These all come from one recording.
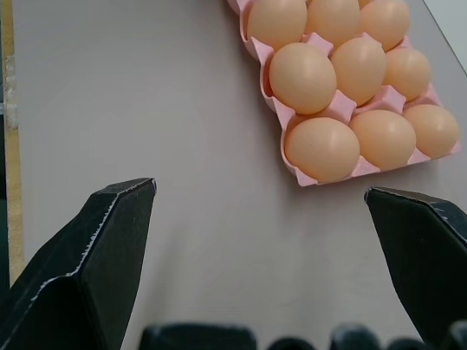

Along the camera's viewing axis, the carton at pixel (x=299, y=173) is 20.3cm out.
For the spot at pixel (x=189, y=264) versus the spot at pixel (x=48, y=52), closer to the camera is the spot at pixel (x=189, y=264).
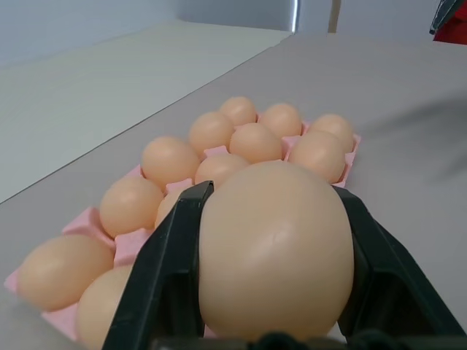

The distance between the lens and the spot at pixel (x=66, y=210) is 22.1cm.
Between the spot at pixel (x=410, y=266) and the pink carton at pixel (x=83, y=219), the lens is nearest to the spot at pixel (x=410, y=266).
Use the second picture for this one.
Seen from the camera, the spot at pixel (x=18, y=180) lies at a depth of 25.2cm.
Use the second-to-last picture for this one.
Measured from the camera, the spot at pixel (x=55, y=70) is 23.3cm away.
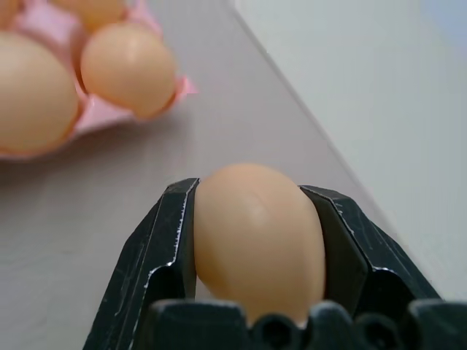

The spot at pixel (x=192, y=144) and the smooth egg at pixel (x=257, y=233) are 9.5cm apart.
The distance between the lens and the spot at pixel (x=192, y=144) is 15.8cm.
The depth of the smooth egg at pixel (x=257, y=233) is 7.2cm.
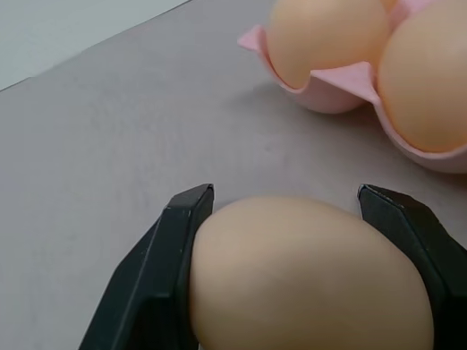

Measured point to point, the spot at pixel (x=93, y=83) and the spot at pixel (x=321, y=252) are 15.0cm apart.
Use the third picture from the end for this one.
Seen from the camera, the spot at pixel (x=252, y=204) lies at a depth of 6.7cm.
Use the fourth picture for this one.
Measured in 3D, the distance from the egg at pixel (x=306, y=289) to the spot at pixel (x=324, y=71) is 6.4cm.
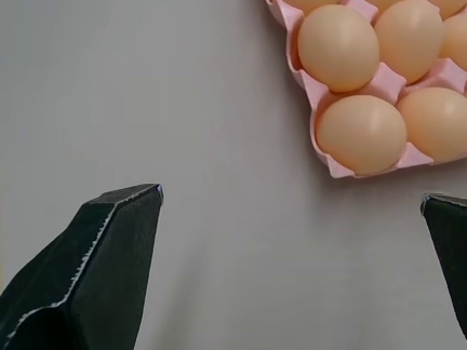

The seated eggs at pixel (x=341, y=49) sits 20.7cm from the camera.
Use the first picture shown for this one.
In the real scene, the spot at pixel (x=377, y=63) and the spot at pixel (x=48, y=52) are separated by 22.5cm, point to point.
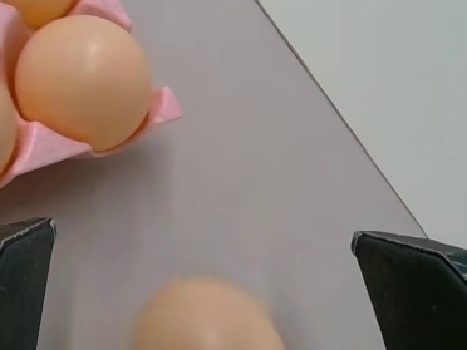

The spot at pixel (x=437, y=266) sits 7.7cm from the camera.
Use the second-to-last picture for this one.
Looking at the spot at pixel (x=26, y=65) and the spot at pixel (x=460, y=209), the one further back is the spot at pixel (x=26, y=65).
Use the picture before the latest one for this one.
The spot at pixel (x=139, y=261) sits 8.8cm from the camera.
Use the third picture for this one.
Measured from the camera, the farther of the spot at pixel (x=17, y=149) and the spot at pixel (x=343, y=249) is the spot at pixel (x=17, y=149).
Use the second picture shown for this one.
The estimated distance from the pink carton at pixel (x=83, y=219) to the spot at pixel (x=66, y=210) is 7.0cm.
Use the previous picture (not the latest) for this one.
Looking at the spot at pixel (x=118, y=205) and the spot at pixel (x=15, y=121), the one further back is the spot at pixel (x=15, y=121).
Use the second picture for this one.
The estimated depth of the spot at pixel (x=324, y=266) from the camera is 6.1cm.
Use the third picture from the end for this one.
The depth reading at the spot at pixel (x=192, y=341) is 6.6cm.
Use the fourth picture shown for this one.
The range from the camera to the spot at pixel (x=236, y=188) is 11.7cm.
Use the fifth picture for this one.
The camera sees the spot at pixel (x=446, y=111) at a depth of 20.6cm.
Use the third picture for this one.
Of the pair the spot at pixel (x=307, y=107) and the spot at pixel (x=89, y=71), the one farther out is the spot at pixel (x=307, y=107).
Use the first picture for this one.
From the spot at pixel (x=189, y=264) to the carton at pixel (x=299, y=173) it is 8.2cm.
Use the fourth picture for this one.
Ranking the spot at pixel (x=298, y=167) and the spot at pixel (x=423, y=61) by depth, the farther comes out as the spot at pixel (x=298, y=167).
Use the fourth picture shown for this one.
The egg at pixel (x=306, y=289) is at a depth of 6.1cm.
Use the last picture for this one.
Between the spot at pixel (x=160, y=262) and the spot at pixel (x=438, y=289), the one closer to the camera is the spot at pixel (x=438, y=289).
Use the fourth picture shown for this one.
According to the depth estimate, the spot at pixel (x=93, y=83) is 17.4cm from the camera.
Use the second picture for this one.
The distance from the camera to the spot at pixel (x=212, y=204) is 7.3cm.
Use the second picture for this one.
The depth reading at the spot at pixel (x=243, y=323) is 6.1cm.
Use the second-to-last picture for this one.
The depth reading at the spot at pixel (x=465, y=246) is 8.2cm.
